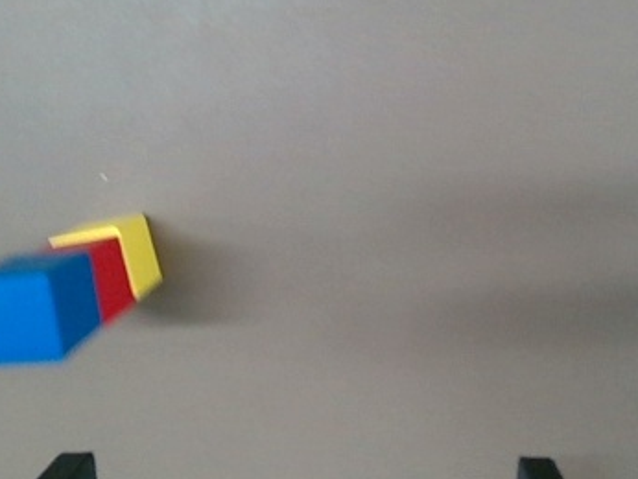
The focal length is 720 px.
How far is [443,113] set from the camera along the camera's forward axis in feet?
1.551

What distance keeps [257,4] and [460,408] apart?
31.9 cm

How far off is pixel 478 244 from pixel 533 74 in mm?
120

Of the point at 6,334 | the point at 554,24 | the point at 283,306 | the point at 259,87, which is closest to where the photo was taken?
the point at 6,334

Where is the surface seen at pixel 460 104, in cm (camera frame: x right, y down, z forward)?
(9.4, -9.1, 47.0)

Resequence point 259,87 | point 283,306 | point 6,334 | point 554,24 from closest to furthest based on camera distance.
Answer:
point 6,334 → point 554,24 → point 259,87 → point 283,306

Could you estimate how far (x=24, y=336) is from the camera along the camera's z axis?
389mm

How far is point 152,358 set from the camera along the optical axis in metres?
0.545

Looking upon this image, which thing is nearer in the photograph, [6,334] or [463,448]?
[6,334]

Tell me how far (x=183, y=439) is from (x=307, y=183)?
0.732 feet

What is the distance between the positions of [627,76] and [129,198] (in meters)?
0.351

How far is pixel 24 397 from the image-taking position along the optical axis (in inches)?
22.34

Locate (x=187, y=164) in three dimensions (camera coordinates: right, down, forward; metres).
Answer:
(-0.092, -0.053, 0.505)

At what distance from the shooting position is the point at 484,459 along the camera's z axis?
20.82 inches

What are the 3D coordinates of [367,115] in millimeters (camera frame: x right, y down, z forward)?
(33, -84, 480)

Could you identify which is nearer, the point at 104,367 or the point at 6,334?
the point at 6,334

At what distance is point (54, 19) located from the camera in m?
0.494

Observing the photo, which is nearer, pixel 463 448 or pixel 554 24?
pixel 554 24

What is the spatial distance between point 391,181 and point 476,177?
0.058m

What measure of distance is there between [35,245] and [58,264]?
0.500ft

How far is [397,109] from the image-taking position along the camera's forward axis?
47.7cm

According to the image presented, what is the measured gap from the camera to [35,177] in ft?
1.715

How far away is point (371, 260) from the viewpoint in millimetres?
504
